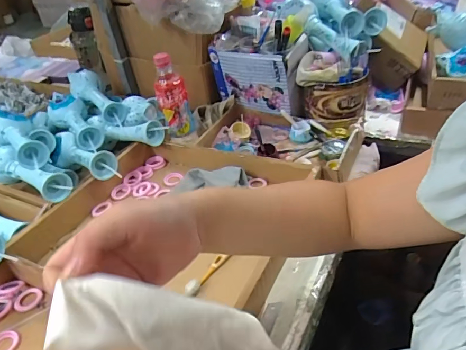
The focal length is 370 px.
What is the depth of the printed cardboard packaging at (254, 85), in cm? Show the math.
Edges: (209, 50), (290, 113)
Real size: about 22.0 cm
Apparent size = sqrt((290 - 209)^2 + (113 - 50)^2) = 103 px
Distance = focal length * real size / apparent size = 370 * 22.0 / 103 = 79.0 cm
